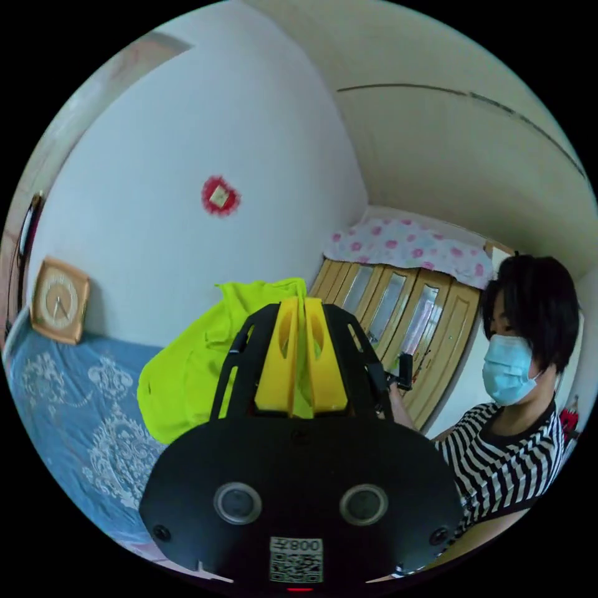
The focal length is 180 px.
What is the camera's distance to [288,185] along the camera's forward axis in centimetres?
125.5

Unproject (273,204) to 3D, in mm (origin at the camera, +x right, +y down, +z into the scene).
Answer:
(-210, -788, 1246)

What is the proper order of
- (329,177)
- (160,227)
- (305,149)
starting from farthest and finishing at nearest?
(329,177), (305,149), (160,227)

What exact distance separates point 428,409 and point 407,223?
1.98 meters

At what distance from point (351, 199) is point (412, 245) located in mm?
1000

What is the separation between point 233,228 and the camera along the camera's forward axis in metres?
1.10

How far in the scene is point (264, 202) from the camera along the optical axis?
117.6cm

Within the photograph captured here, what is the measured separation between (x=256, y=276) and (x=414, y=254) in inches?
61.09

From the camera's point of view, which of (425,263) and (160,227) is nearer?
(160,227)

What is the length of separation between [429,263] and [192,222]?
1997 millimetres

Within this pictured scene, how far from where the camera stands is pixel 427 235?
1.49 metres

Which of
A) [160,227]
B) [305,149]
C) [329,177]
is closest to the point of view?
[160,227]

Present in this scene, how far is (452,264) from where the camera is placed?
1.29 metres

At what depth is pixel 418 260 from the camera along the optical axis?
1482 mm

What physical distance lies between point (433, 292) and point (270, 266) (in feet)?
5.33

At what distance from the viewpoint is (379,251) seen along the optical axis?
1.73 m

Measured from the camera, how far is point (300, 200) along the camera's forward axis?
142.0 centimetres

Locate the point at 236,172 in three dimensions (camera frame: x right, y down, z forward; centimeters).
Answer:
(-42.2, -86.5, 91.6)

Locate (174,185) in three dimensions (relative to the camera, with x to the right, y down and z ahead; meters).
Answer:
(-0.704, -0.662, 0.691)

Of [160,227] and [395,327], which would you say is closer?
[160,227]

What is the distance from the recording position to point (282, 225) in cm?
140.0

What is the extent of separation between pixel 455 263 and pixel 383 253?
0.77 metres

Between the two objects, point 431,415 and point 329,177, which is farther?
point 329,177
